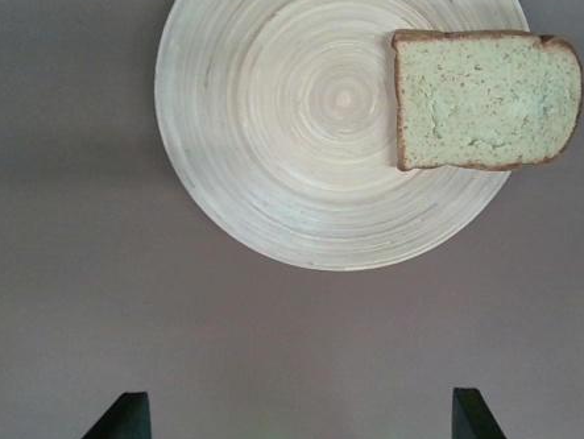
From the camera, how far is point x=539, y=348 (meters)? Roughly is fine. 0.58 meters
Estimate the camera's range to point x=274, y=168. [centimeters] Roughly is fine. 45 centimeters
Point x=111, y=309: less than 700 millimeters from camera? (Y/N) Y
